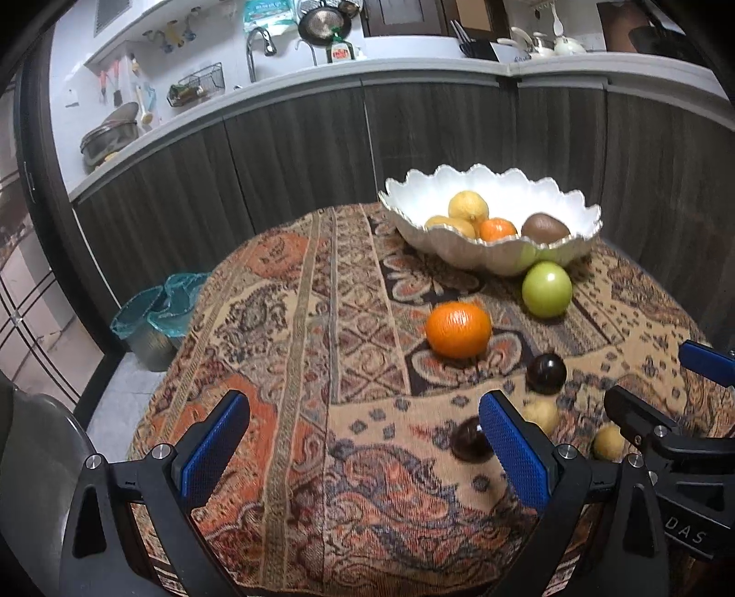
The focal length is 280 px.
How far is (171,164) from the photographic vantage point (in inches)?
25.47

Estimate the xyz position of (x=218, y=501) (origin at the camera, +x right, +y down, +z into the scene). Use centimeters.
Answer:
(-9.0, 11.6, 12.7)

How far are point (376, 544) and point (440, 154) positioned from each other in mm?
845

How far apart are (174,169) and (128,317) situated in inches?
23.77

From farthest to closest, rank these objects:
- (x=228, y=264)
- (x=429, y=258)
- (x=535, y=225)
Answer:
(x=228, y=264)
(x=429, y=258)
(x=535, y=225)

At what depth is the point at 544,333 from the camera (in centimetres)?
20.3

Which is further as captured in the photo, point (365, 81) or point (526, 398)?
point (365, 81)

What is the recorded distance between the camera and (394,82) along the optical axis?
56.5 cm

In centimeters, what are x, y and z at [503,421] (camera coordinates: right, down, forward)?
(4.8, 3.8, 8.4)

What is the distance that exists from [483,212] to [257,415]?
1.036 ft

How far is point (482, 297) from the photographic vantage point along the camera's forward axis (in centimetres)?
25.1

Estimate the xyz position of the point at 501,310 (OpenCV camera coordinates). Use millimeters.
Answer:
(123, -2, 233)

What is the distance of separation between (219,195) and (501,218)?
2.615 feet

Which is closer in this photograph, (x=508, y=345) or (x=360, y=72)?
(x=508, y=345)

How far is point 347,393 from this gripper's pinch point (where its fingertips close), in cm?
6.3

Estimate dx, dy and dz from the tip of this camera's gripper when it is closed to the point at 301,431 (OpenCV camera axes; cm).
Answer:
(-4.1, 4.2, 3.7)

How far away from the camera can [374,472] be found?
14.1cm

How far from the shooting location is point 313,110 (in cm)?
60.8

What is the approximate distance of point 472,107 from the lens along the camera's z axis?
0.60m

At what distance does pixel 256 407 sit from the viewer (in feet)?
0.60

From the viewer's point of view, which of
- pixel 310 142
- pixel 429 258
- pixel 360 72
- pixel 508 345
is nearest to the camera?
pixel 508 345

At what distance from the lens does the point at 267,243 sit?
1.352 ft

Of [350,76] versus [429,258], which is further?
[350,76]

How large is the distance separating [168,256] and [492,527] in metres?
1.14

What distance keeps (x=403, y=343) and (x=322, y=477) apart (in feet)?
0.39

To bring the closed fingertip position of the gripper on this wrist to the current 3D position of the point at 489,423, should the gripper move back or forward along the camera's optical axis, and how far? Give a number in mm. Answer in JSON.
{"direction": "back", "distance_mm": 34}

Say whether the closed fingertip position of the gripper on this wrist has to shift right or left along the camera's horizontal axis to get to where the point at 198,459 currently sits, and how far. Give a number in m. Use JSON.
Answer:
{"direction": "left", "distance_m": 0.048}
